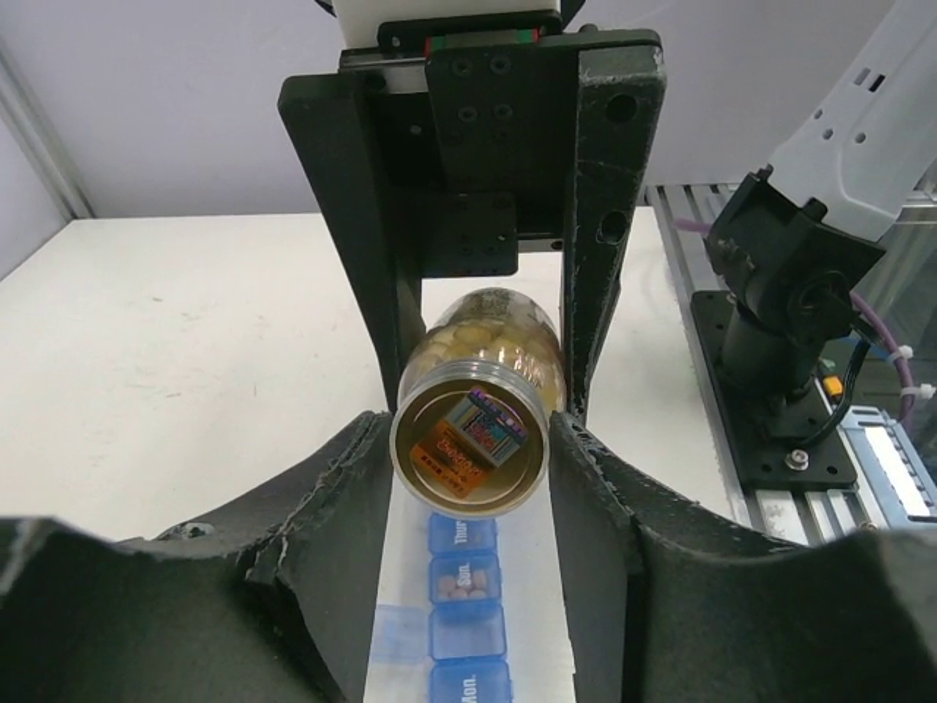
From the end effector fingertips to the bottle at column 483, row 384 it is 0.6 in.
